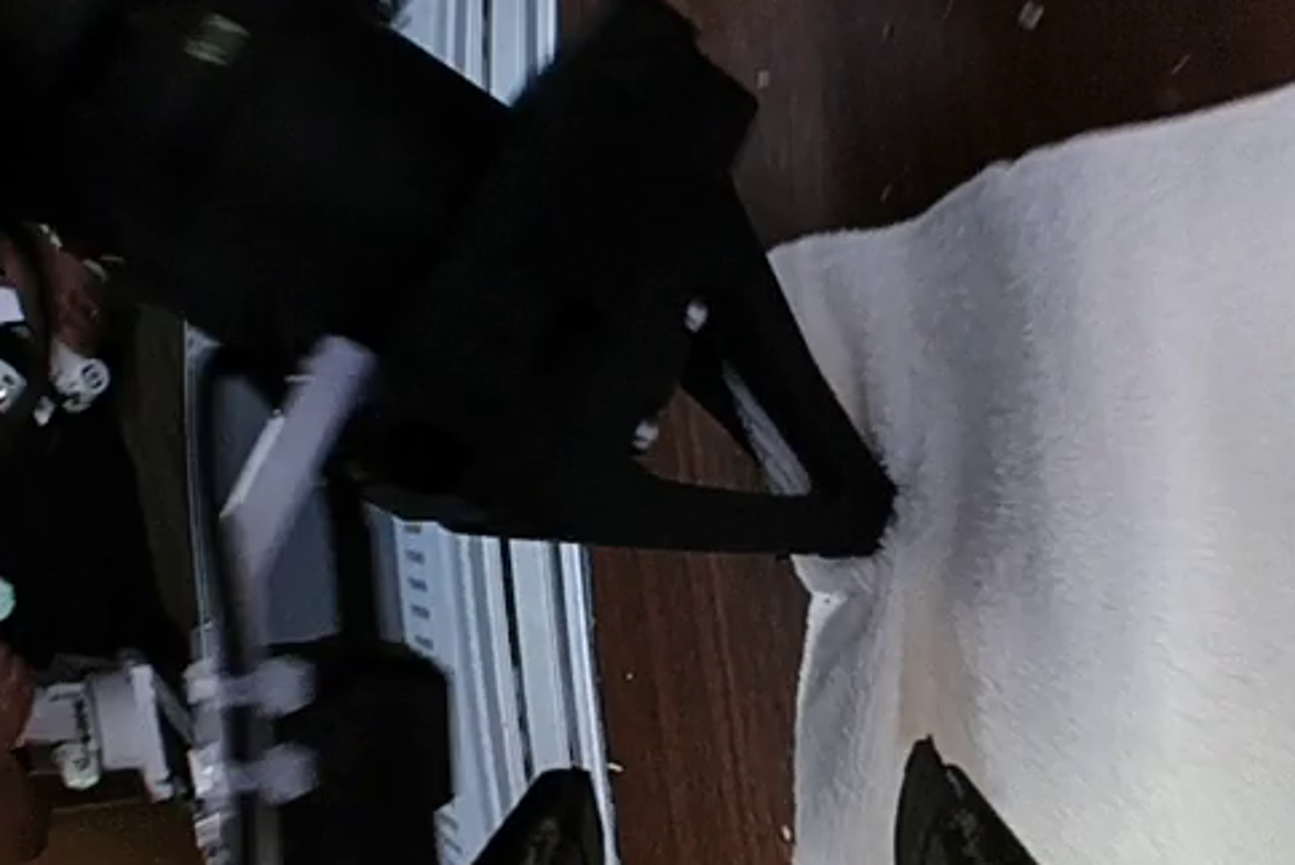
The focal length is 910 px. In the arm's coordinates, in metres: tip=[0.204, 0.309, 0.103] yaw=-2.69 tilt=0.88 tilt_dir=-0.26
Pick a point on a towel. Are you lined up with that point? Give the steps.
Towel: pixel (1213, 386)
Going straight down, the gripper lands at: (1078, 644)
Gap right in the image ≈ 0.027 m
Gap up in the image ≈ 0.049 m
Image right, in the arm's axes = (cos(yaw), sin(yaw)) = (cos(-2.69), sin(-2.69)) = (-0.900, -0.436)
Image up, in the arm's axes = (-sin(yaw), cos(yaw)) = (0.436, -0.900)
Move = gap right * image right + gap up * image up = 0.027 * (-0.900, -0.436) + 0.049 * (0.436, -0.900) = (-0.003, -0.056) m
New position = tip + move = (0.204, 0.309) + (-0.003, -0.056) = (0.201, 0.253) m
Length of the move = sqrt((-0.003)^2 + (-0.056)^2) = 0.056 m
Lined up (within 0.02 m)? 0.056 >= 0.02, so no
